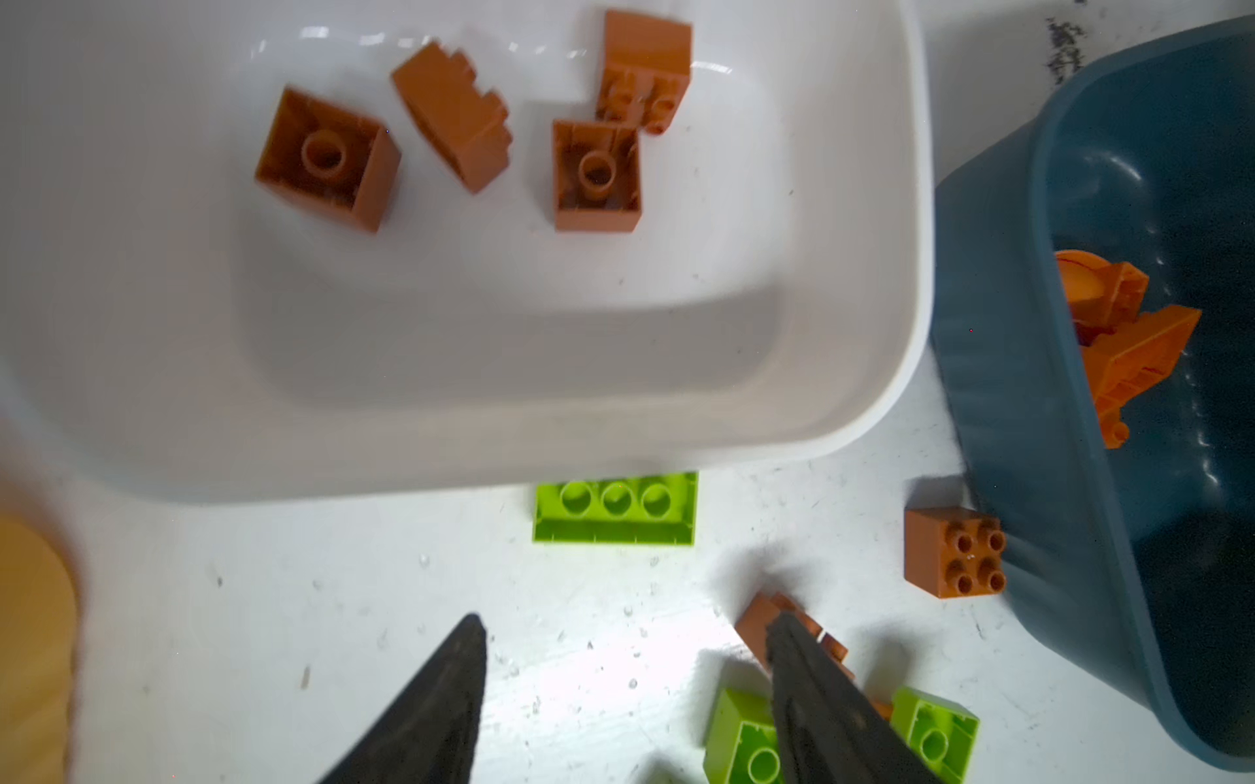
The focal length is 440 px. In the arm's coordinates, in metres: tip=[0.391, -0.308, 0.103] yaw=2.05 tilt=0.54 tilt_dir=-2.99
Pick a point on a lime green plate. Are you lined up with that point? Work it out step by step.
Lime green plate: pixel (615, 508)
Going straight down, the gripper lands at: (582, 531)
Error right in the image ≈ 0.013 m
Error up in the image ≈ 0.007 m
Image right, in the arm's axes = (cos(yaw), sin(yaw)) = (cos(2.05), sin(2.05)) = (-0.461, 0.887)
Image up, in the arm's axes = (-sin(yaw), cos(yaw)) = (-0.887, -0.461)
Move = error right × image right + error up × image up = 0.013 × (-0.461, 0.887) + 0.007 × (-0.887, -0.461) = (-0.012, 0.008) m
New position = tip + move = (0.391, -0.308) + (-0.012, 0.008) = (0.379, -0.300) m
Distance to move = √((-0.012)² + 0.008²) = 0.014 m
Lined up (within 0.02 m)? 0.014 < 0.02, so yes
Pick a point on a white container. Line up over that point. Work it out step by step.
White container: pixel (883, 340)
Going straight down, the gripper lands at: (582, 531)
Error right in the image ≈ 0.092 m
Error up in the image ≈ 0.065 m
Image right, in the arm's axes = (cos(yaw), sin(yaw)) = (cos(2.05), sin(2.05)) = (-0.461, 0.887)
Image up, in the arm's axes = (-sin(yaw), cos(yaw)) = (-0.887, -0.461)
Move = error right × image right + error up × image up = 0.092 × (-0.461, 0.887) + 0.065 × (-0.887, -0.461) = (-0.100, 0.052) m
New position = tip + move = (0.391, -0.308) + (-0.100, 0.052) = (0.291, -0.256) m
Distance to move = √((-0.100)² + 0.052²) = 0.113 m
Lined up to begin with (within 0.02 m)? 0.113 ≥ 0.02, so no
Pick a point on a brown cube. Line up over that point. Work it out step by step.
Brown cube: pixel (952, 549)
Going straight down, the gripper lands at: (582, 531)
Error right in the image ≈ 0.155 m
Error up in the image ≈ -0.013 m
Image right, in the arm's axes = (cos(yaw), sin(yaw)) = (cos(2.05), sin(2.05)) = (-0.461, 0.887)
Image up, in the arm's axes = (-sin(yaw), cos(yaw)) = (-0.887, -0.461)
Move = error right × image right + error up × image up = 0.155 × (-0.461, 0.887) + (-0.013) × (-0.887, -0.461) = (-0.060, 0.143) m
New position = tip + move = (0.391, -0.308) + (-0.060, 0.143) = (0.331, -0.165) m
Distance to move = √((-0.060)² + 0.143²) = 0.155 m
Lined up to begin with (within 0.02 m)? 0.155 ≥ 0.02, so no
